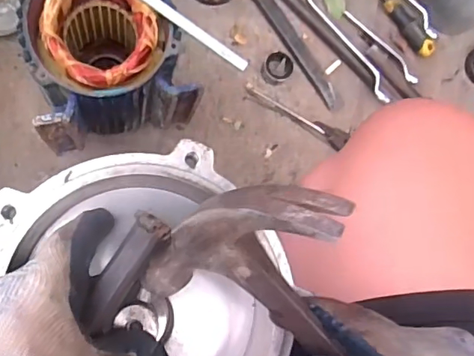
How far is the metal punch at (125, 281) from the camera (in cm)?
29.4
